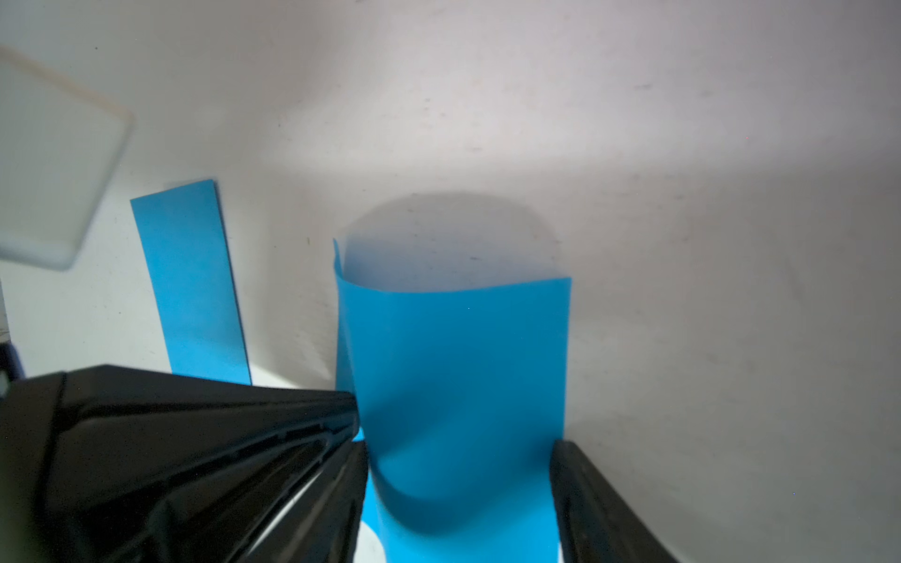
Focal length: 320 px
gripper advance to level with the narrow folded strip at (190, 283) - 9.0 centimeters
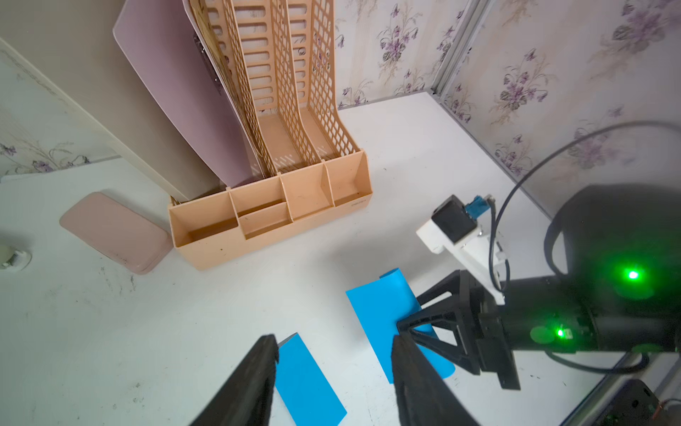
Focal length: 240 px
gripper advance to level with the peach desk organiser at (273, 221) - 29.5 centimeters
